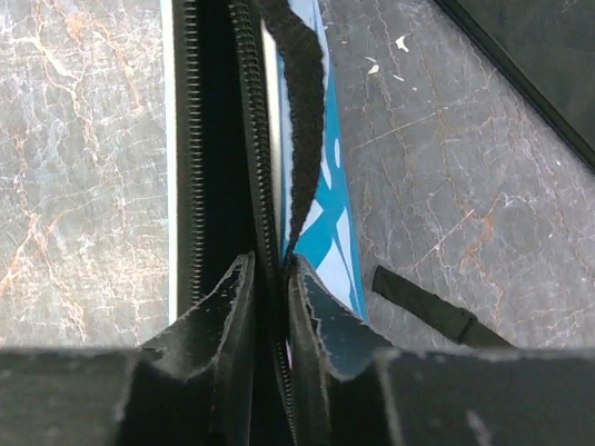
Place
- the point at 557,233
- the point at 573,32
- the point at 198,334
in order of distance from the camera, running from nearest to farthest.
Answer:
the point at 198,334 < the point at 573,32 < the point at 557,233

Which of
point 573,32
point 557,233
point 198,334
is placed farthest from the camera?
point 557,233

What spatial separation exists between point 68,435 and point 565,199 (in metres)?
0.36

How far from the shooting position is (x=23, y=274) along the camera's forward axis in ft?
1.03

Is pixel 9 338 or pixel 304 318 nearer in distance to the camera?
pixel 304 318

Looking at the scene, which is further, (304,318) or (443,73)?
(443,73)

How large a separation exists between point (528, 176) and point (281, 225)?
26.2 cm

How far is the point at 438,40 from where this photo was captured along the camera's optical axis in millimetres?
319

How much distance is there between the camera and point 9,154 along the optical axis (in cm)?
30.7

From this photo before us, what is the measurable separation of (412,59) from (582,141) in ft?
0.41

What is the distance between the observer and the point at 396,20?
316 mm

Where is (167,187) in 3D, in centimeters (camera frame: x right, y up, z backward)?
(-8.7, 2.4, -31.7)

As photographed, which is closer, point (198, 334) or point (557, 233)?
point (198, 334)

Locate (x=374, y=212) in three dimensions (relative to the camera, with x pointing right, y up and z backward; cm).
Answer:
(5.1, 0.7, -32.7)

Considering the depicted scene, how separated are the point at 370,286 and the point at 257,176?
0.22 meters

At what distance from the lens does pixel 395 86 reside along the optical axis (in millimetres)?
320

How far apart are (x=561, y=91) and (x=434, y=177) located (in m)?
0.10

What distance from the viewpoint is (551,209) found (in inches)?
13.20

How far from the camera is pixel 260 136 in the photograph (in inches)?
4.90

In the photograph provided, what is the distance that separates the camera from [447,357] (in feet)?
0.12

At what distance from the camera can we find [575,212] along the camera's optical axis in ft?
1.10

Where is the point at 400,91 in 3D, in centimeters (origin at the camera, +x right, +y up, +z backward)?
(6.9, 8.8, -32.1)

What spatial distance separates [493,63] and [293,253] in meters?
0.26
